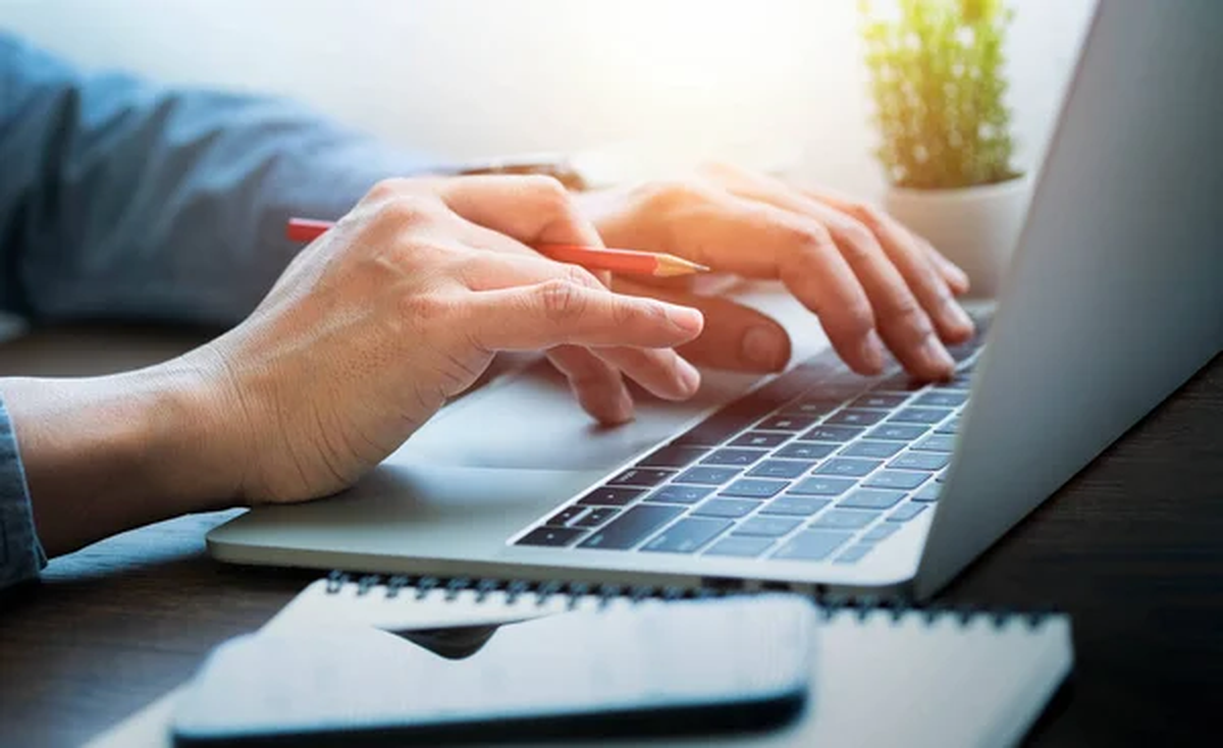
Nearer to camera: the white plant pot at pixel (x=969, y=227), or the keyboard key at pixel (x=632, y=526)? Answer: keyboard key
What's the camera depth reading for the red pencil at pixel (x=551, y=251) (inches)? Answer: 33.2
depth from camera for the notebook spiral binding at pixel (x=651, y=590)
(Unit: inches) Answer: 25.7
how far is the red pencil at pixel (x=551, y=251) from the notebook spiral binding at pixel (x=651, y=590) in real life
(Unit: inches) Answer: 8.6
Which would the camera see as farther away: point (x=266, y=257) or point (x=86, y=439)? Answer: point (x=266, y=257)
Compared with point (x=1189, y=494), is point (x=498, y=270) farther from the camera? True or false? Answer: True
Let me check the distance from the white plant pot at pixel (x=969, y=227) to the keyboard key at pixel (x=632, y=526). (Unit: inches) Answer: 14.3
